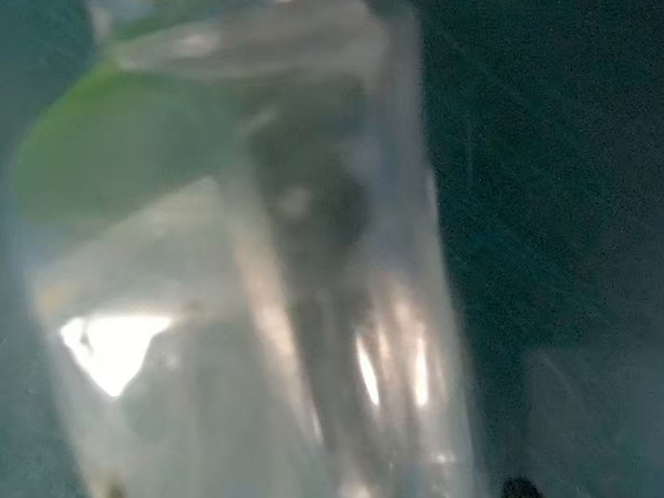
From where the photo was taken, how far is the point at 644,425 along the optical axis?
0.117 m

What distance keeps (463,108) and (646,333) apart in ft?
0.182

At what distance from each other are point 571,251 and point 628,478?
0.052 metres

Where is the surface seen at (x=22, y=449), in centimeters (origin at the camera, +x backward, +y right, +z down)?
(-15.7, -8.4, 5.0)

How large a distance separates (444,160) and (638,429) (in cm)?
6.8

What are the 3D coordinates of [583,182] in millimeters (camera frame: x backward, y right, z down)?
(-101, 47, -12)

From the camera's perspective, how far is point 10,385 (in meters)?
0.149

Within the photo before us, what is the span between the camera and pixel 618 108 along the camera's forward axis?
96 mm

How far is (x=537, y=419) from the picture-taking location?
0.400ft

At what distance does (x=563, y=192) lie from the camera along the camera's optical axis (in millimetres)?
103

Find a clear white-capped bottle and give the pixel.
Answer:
(232, 257)

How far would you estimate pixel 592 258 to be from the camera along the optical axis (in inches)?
4.19

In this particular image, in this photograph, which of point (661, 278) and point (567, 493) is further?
point (567, 493)

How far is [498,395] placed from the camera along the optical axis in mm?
122

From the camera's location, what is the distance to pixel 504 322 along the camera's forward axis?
115 mm

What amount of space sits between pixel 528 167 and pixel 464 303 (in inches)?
1.15
